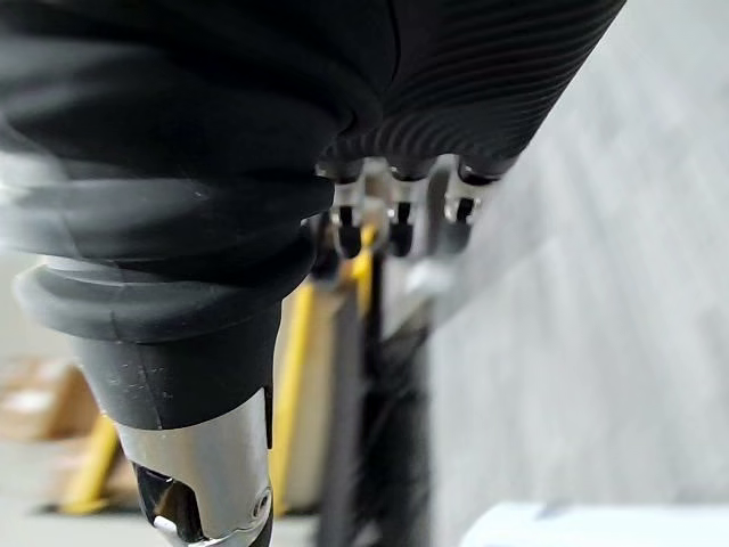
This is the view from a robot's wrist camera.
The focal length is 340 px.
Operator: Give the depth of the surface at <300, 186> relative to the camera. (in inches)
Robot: It's 2.7 inches away.
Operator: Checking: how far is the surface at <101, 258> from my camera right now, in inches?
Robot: I'd say 2.2 inches.
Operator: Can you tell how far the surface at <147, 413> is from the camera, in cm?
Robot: It's roughly 7.6 centimetres from the lens.
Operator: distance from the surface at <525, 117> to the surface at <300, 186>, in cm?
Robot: I get 5.4 centimetres.
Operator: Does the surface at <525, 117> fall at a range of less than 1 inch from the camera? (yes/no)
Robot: No.
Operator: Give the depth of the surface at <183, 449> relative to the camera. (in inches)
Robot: Estimated at 3.3 inches.
